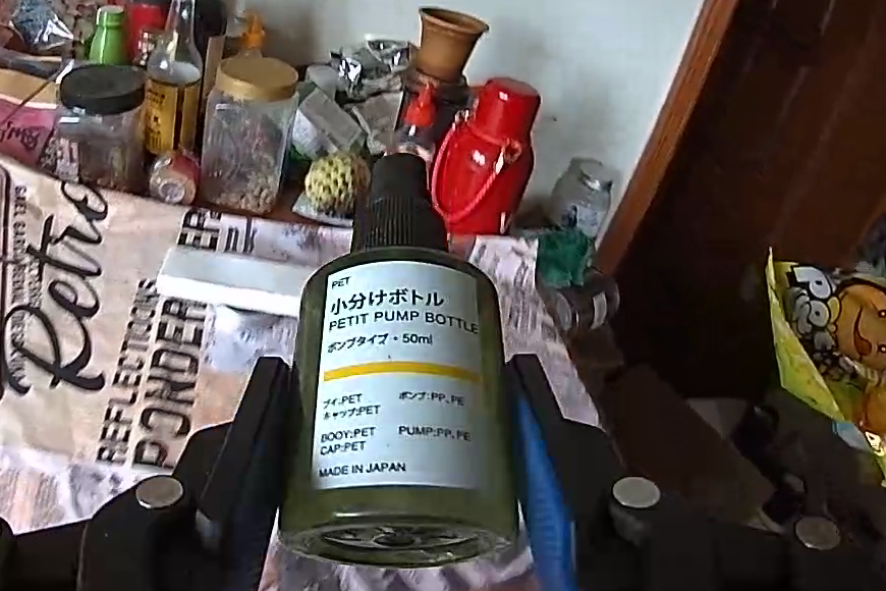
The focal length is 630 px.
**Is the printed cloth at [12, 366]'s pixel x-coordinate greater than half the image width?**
no

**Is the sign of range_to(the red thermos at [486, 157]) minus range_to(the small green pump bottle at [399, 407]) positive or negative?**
positive

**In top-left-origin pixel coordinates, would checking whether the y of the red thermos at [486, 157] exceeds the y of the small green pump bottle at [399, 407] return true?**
no

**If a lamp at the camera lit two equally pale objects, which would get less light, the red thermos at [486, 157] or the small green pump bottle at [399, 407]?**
the red thermos

